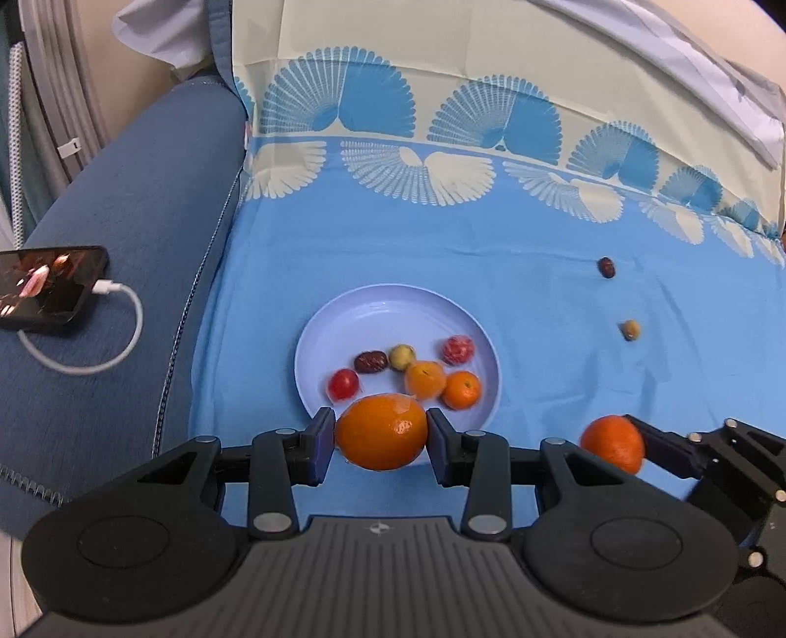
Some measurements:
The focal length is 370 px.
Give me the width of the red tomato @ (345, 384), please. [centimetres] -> The width of the red tomato @ (345, 384) is 2.9 cm.
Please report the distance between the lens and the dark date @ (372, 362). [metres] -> The dark date @ (372, 362) is at a depth of 0.347 m.
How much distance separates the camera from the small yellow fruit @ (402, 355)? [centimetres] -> Looking through the camera, the small yellow fruit @ (402, 355) is about 34.9 cm away.
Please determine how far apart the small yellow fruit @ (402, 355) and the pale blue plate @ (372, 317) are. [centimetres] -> As the crow flies, the small yellow fruit @ (402, 355) to the pale blue plate @ (372, 317) is 6.3 cm.
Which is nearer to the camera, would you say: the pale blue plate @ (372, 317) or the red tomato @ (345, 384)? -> The pale blue plate @ (372, 317) and the red tomato @ (345, 384) differ in depth, and the closer of them is the red tomato.
